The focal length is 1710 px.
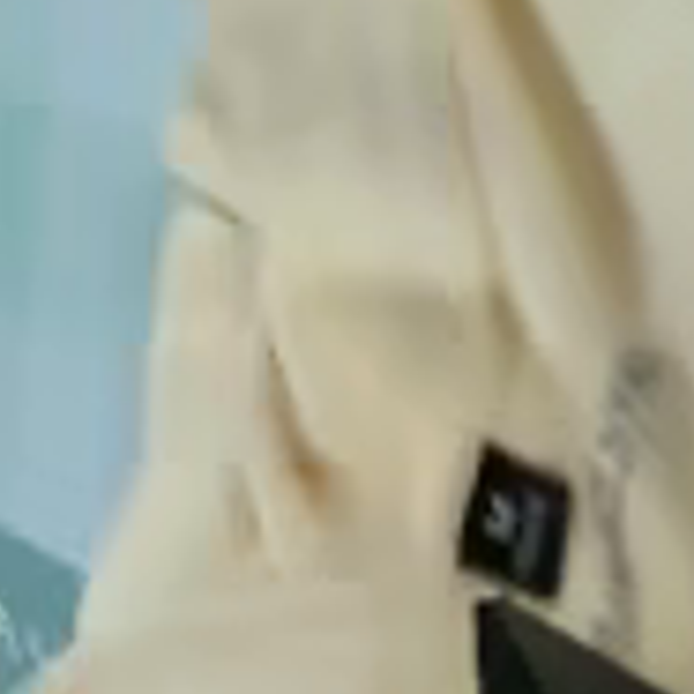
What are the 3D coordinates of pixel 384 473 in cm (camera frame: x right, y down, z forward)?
(0.6, 1.9, 26.1)

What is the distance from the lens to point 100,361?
299 mm

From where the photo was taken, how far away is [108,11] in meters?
0.292

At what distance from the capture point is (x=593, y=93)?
233 mm

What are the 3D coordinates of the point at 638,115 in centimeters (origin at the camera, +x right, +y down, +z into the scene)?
(3.8, -3.1, 22.9)

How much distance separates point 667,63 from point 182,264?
3.65 inches

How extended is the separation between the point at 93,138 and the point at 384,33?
0.218 feet

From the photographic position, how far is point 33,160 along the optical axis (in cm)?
30.7

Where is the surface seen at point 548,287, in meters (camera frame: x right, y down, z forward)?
(0.028, -0.008, 0.240)

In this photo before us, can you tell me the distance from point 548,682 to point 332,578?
0.100 meters

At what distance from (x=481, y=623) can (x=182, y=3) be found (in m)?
0.129

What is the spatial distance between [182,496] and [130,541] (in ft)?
0.055

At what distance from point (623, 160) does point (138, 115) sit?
0.307 feet

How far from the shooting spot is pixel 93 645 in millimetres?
300

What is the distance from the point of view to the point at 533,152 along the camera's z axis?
0.240m

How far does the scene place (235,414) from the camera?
0.276m

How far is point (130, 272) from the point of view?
0.961 feet

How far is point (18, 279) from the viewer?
12.27 inches
